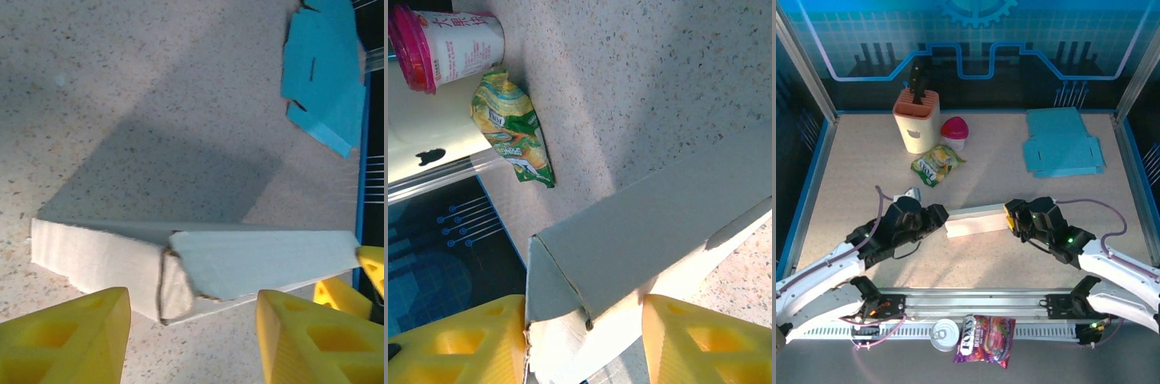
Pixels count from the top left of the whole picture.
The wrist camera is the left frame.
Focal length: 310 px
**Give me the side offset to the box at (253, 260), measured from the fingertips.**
2.5 cm right to line up with the box at (253, 260).

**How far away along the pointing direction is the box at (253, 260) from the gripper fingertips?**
Roughly 3.6 cm ahead of the tips.

